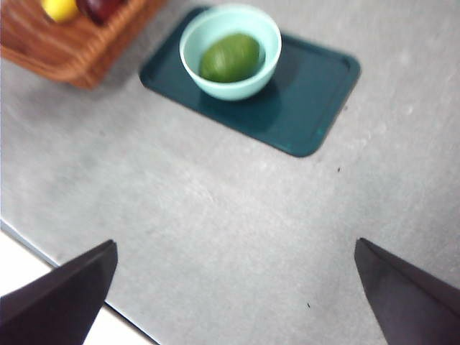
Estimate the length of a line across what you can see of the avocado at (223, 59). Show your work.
Real span: about 7.7 cm
Edges: (199, 64), (260, 52)
Apparent span = sqrt((260 - 199)^2 + (64 - 52)^2) = 62 px
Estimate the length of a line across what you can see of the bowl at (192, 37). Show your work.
Real span: about 12.1 cm
Edges: (194, 80), (271, 18)
Apparent span = sqrt((271 - 194)^2 + (80 - 18)^2) = 99 px
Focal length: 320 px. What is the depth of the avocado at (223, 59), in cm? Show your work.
Depth = focal length * real span / apparent span = 320 * 7.7 / 62 = 39.7 cm
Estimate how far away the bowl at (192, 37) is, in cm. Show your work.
Depth = focal length * real span / apparent span = 320 * 12.1 / 99 = 39.1 cm
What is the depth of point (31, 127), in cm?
43.8
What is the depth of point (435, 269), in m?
0.320
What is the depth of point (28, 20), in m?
0.476
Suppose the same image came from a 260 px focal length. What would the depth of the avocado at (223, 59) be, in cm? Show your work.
Depth = focal length * real span / apparent span = 260 * 7.7 / 62 = 32.3 cm
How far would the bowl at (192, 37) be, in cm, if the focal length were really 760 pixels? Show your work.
Depth = focal length * real span / apparent span = 760 * 12.1 / 99 = 92.9 cm
